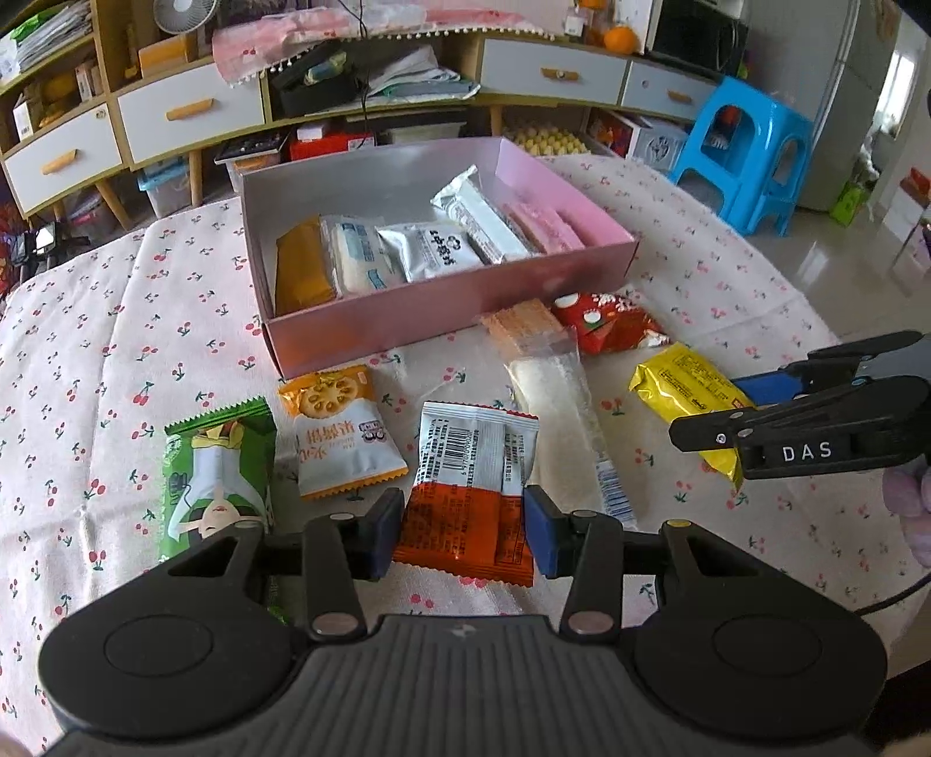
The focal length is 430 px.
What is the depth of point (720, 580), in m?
0.06
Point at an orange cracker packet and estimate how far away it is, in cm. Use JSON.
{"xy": [343, 431], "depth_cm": 19.6}
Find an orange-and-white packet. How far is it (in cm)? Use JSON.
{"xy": [471, 483], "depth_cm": 15.3}
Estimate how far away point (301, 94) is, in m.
0.78
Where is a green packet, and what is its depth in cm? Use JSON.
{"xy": [216, 478], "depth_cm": 14.7}
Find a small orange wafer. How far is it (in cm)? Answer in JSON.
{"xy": [520, 319], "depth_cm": 24.8}
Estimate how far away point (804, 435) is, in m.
0.12
